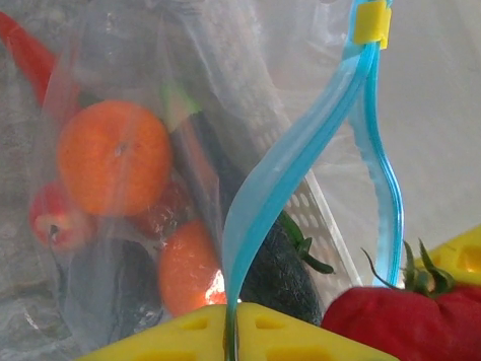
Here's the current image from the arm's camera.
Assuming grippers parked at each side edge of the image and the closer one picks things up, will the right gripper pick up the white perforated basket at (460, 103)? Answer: yes
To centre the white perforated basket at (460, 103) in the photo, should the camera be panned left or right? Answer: right
